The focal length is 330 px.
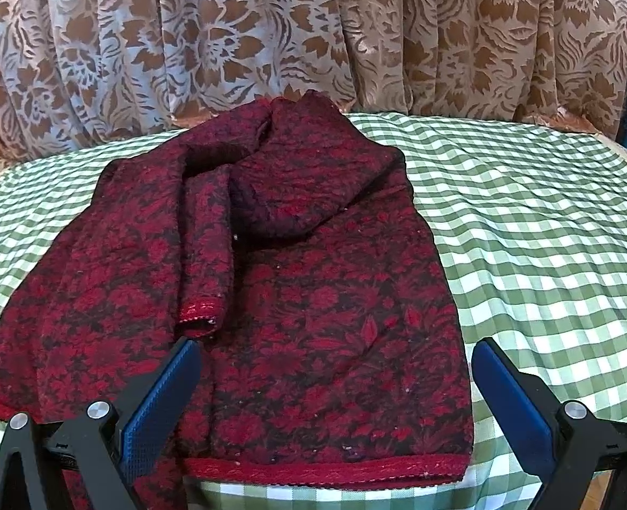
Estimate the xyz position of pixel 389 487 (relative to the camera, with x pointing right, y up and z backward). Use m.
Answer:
(0.040, -0.131, -0.148)

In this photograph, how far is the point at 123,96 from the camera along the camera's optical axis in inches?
20.61

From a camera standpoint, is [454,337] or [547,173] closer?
[454,337]

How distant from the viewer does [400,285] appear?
22.1 cm

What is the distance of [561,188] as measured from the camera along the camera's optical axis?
373 mm

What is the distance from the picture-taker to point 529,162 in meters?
0.428

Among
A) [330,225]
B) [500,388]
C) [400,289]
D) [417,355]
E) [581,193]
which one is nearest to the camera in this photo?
[500,388]

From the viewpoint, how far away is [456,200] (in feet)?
1.122

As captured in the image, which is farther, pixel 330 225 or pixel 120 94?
pixel 120 94

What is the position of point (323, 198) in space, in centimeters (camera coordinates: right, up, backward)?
(0.9, 5.2, -30.2)

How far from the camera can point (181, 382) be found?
93 millimetres

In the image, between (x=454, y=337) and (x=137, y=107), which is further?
(x=137, y=107)

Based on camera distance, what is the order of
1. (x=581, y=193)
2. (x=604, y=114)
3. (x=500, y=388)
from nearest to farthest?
(x=500, y=388) → (x=581, y=193) → (x=604, y=114)

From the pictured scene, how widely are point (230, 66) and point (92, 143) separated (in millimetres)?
359

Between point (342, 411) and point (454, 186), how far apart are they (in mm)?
315

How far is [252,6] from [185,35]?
139 millimetres

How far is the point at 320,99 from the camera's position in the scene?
1.488 ft

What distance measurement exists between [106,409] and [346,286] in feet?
0.590

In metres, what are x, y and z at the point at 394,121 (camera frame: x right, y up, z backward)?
(0.137, 0.228, -0.522)

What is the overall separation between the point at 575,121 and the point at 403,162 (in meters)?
0.530

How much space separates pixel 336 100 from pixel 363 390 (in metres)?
0.556

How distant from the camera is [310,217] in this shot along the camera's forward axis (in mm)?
277

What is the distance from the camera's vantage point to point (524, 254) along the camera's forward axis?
10.45 inches
